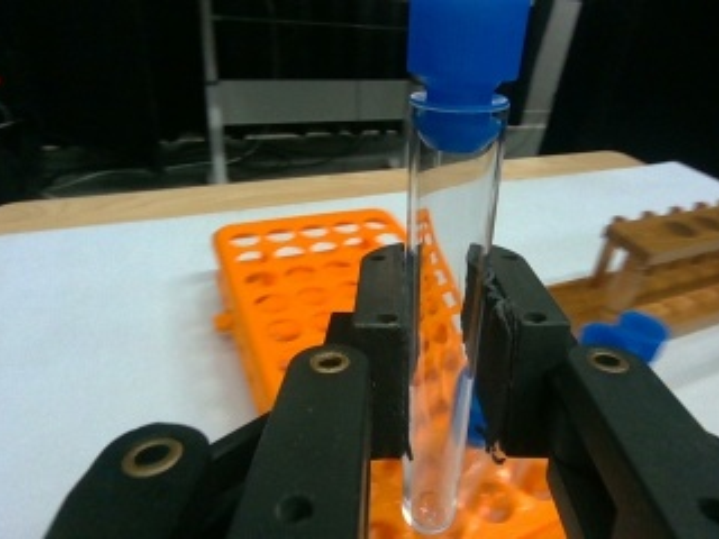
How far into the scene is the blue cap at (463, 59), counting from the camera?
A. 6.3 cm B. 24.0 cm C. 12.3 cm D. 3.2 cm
A

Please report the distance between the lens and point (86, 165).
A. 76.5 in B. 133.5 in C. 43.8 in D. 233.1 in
A

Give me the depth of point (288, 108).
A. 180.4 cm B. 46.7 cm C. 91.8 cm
A

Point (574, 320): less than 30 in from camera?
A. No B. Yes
B

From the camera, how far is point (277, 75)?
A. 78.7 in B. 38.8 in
A

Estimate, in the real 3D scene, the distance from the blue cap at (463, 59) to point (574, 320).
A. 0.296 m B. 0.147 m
A

